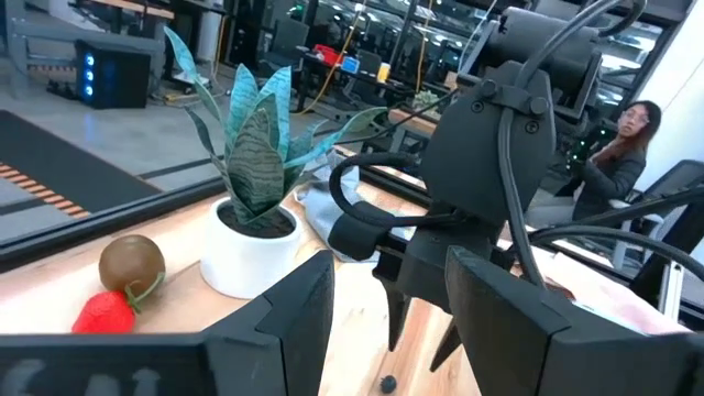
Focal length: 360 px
The distance between the lens and the spot at pixel <510, 21> is 0.244 m.
The difference in camera distance, the spot at pixel <160, 210> minus the spot at pixel <253, 320>, is 0.393 m.
In the depth comparison of the spot at pixel <685, 55> and the spot at pixel <108, 328>, the closer one is the spot at pixel <108, 328>.
Comparing the spot at pixel <658, 204> and the spot at pixel <526, 163>, the more distant object is the spot at pixel <658, 204>.
